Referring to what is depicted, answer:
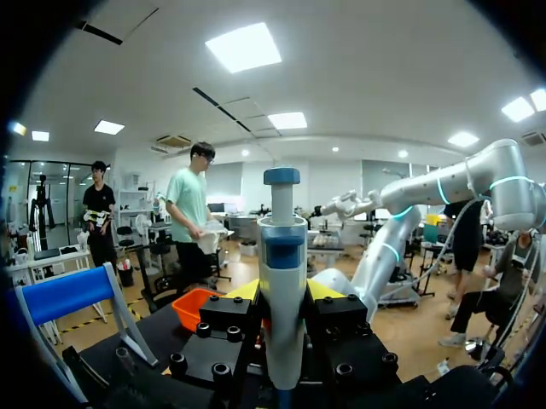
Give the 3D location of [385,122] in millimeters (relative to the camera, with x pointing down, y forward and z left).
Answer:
(-1604, 2510, -1814)

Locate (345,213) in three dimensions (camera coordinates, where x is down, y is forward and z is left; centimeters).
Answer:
(0.0, 162.6, -59.2)

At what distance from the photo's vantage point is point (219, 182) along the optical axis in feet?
18.663

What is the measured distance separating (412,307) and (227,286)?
2.411 metres

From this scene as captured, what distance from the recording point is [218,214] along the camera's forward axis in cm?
556.7

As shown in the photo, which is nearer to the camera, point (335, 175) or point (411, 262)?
point (411, 262)

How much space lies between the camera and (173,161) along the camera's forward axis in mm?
4760

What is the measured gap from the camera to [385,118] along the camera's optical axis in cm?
239.1

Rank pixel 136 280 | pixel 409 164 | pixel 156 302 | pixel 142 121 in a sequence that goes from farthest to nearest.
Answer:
pixel 409 164, pixel 142 121, pixel 136 280, pixel 156 302

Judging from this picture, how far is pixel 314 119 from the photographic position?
9.281 ft

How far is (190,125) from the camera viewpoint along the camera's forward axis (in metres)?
2.809

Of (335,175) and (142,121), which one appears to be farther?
(335,175)

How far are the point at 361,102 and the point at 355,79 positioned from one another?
0.571 meters

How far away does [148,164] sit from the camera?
12.703 feet

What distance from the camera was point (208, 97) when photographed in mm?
1998

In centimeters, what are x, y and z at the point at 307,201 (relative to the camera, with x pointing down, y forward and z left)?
(-33.7, 508.3, -72.9)

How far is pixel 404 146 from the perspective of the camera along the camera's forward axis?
127.10 inches

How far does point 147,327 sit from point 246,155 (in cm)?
480.2

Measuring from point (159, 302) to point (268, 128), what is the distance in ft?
10.800

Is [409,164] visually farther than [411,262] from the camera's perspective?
Yes

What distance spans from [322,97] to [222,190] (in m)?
4.448

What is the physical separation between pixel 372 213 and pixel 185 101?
4.834m

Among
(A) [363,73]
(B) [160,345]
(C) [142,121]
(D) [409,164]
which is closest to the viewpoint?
(B) [160,345]
